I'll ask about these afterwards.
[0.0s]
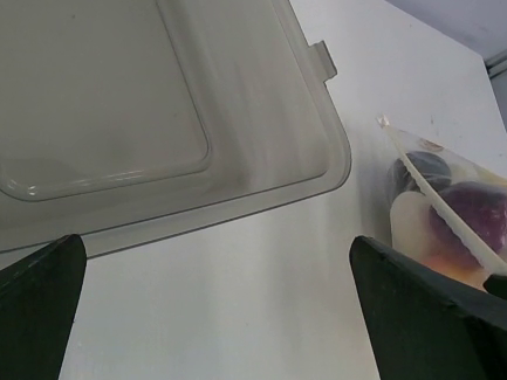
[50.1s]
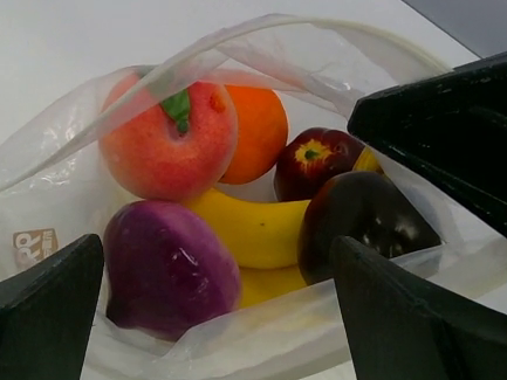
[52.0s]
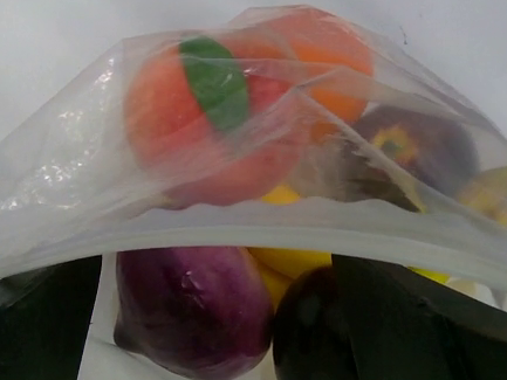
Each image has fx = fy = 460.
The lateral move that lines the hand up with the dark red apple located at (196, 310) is 0.7 centimetres to the left.
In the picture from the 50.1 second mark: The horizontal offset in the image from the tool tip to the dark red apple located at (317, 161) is 5.8 centimetres to the right.
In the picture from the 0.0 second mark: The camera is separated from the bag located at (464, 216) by 36.8 centimetres.
